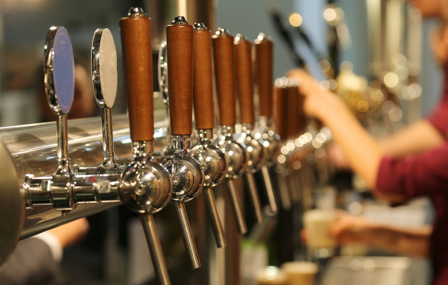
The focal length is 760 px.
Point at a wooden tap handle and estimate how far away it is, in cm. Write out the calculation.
Position in the image: (138, 75)
Edges: (134, 17), (142, 140)
Size in the image = sqrt((142 - 134)^2 + (140 - 17)^2) = 123 px
Physical size ≈ 13.2 cm
Depth = focal length * physical size / size in the image = 760 * 13.2 / 123 = 81.6 cm
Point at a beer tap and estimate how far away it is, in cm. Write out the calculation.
Position in the image: (181, 127)
Edges: (178, 16), (192, 267)
Size in the image = sqrt((192 - 178)^2 + (267 - 16)^2) = 251 px
Physical size ≈ 28.6 cm
Depth = focal length * physical size / size in the image = 760 * 28.6 / 251 = 86.6 cm
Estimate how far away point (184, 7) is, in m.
1.449
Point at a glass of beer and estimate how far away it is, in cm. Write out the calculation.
Position in the image: (319, 228)
Edges: (316, 208), (321, 248)
Size in the image = sqrt((321 - 316)^2 + (248 - 208)^2) = 40 px
Physical size ≈ 12.7 cm
Depth = focal length * physical size / size in the image = 760 * 12.7 / 40 = 241.3 cm
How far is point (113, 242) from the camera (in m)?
2.843
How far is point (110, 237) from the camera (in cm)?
281.4
